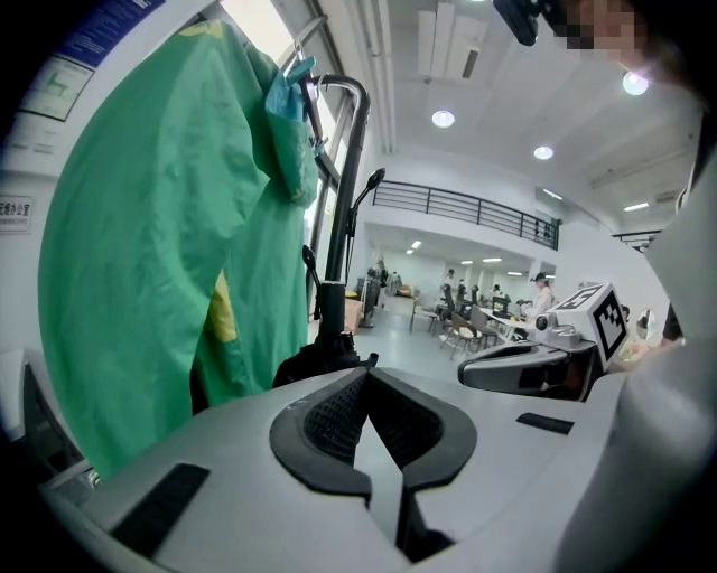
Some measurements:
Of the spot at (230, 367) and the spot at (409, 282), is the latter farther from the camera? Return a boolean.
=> true
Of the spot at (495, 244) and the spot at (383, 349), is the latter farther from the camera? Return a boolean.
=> false
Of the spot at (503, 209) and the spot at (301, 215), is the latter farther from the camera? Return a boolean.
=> false
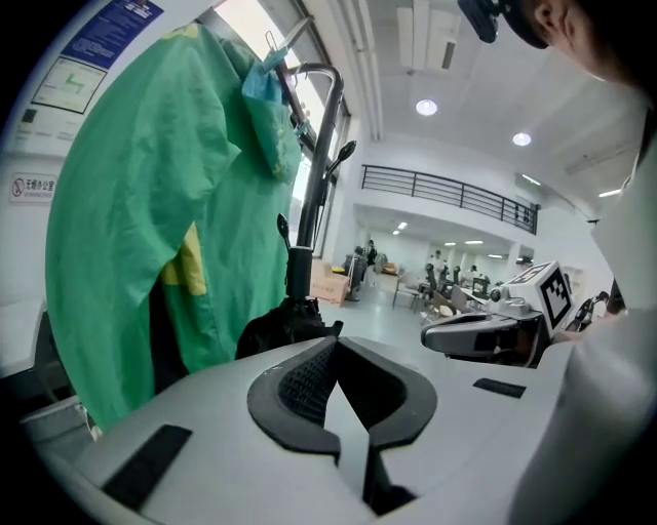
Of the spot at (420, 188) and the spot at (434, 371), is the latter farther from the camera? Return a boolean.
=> false
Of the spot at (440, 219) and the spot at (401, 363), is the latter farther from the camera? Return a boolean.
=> false
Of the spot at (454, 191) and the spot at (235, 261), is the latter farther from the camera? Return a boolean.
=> false
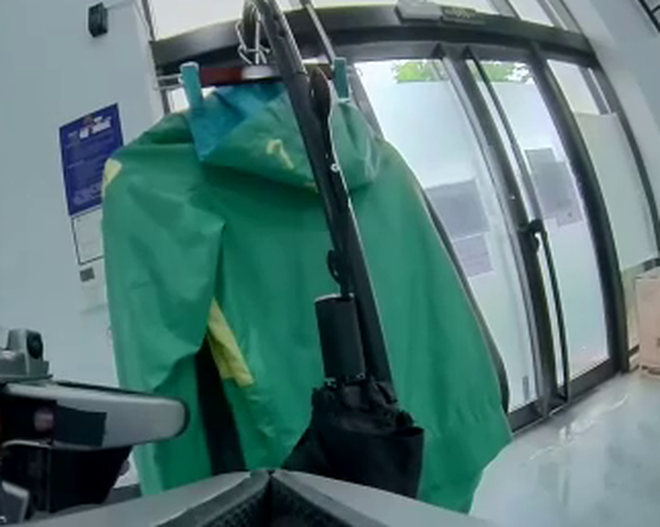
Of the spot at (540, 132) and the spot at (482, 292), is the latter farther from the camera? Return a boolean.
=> false
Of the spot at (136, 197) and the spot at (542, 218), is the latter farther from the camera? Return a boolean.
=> true
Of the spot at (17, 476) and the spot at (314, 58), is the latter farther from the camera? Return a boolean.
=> true
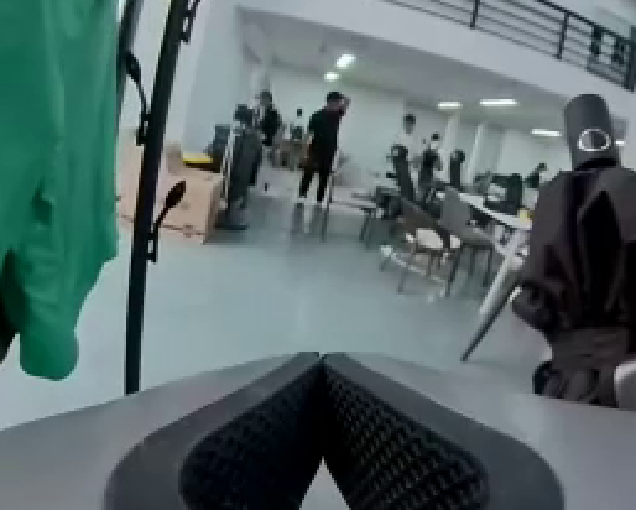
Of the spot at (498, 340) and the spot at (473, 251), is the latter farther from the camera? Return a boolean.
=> true
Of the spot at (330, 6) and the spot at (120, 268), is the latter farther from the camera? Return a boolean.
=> false
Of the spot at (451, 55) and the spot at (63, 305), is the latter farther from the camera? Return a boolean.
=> false
